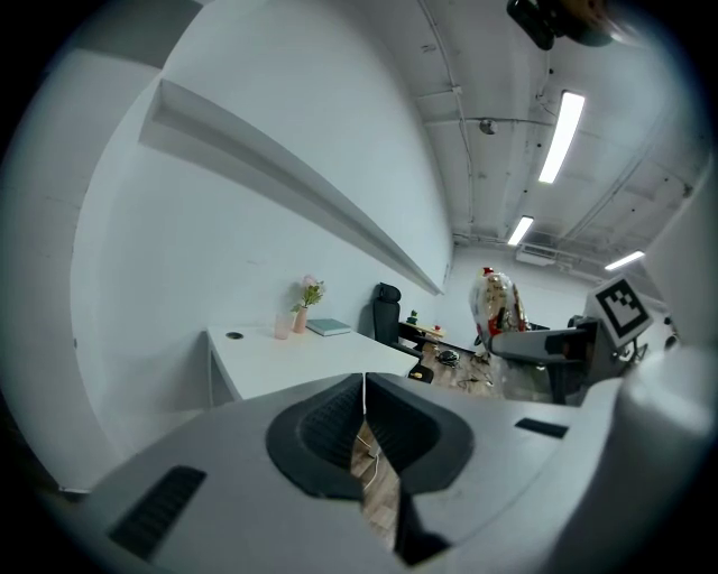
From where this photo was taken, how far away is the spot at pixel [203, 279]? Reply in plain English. The camera is 0.507 meters from the spot at pixel [203, 279].
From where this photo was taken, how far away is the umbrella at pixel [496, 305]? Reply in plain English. The camera is 0.195 meters from the umbrella at pixel [496, 305].
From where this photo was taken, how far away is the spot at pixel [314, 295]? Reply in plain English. The camera is 0.841 meters from the spot at pixel [314, 295].
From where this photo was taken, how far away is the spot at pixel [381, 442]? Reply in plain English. The camera is 0.082 meters from the spot at pixel [381, 442].
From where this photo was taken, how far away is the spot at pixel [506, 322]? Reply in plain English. The camera is 0.180 meters from the spot at pixel [506, 322].
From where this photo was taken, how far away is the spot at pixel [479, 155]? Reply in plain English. The camera is 1.889 meters from the spot at pixel [479, 155].
